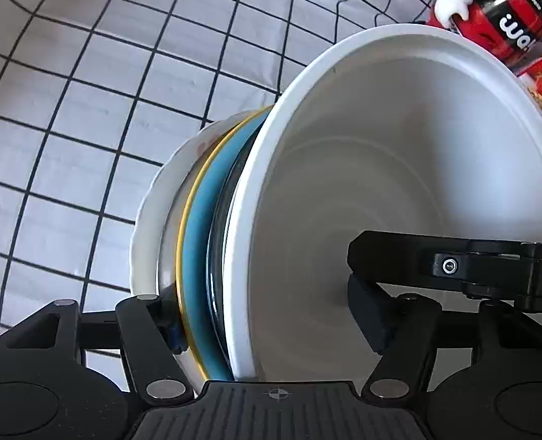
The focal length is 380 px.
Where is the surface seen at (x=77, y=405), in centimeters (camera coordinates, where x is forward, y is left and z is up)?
(5.3, 3.3, -3.2)

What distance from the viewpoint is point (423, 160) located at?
0.145m

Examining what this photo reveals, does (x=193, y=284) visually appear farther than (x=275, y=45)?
No

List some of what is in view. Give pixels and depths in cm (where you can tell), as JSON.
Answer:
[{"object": "black-and-white checked cloth", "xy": [48, 81], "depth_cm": 19.9}, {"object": "large white bowl", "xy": [403, 157], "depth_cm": 14.3}, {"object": "blue plate", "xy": [197, 233]}, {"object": "white plate", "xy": [154, 218]}]

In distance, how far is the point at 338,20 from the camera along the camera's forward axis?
31.8 cm

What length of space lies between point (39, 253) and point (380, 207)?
0.584 ft

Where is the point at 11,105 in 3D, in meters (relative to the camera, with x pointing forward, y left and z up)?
(0.186, 0.161, 0.067)

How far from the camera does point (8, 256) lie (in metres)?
0.175

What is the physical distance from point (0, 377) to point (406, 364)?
3.14 inches

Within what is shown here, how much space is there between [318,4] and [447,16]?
0.397 ft

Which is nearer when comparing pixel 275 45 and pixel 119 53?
pixel 119 53

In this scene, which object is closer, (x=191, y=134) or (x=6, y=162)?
(x=6, y=162)

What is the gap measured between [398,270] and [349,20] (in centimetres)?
29.2

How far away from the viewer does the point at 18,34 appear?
188 millimetres

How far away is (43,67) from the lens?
0.197 metres

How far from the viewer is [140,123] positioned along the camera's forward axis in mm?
223

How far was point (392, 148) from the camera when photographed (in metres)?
0.140

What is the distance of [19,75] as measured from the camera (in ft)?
0.621
